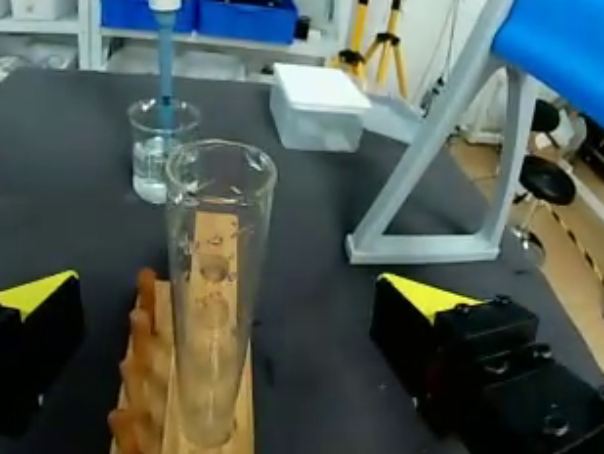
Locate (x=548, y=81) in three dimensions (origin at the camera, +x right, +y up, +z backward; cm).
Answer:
(15.0, 7.5, -20.3)

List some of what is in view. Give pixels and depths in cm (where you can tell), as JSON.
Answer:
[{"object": "clear test tube", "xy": [217, 274]}, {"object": "white box", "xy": [321, 108], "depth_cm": 46.7}]

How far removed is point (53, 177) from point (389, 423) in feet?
1.23

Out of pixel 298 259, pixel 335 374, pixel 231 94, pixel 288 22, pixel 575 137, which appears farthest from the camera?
pixel 575 137

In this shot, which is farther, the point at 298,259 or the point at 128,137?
the point at 128,137

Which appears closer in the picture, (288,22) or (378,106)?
(378,106)

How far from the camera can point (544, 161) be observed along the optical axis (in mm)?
1607

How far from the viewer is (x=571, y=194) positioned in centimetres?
147.0

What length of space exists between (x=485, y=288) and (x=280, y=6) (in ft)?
5.96

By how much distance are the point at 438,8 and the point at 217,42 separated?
1424 mm

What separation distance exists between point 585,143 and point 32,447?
3.42m

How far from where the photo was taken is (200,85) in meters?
0.60

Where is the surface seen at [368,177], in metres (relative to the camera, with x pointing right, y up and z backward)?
(0.078, 0.056, -0.479)

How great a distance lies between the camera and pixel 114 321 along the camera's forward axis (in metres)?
0.27

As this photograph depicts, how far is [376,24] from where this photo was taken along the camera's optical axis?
6.987 feet

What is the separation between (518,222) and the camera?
187.9 cm

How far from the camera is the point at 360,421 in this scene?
25.1 centimetres

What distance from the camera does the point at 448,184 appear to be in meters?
0.50
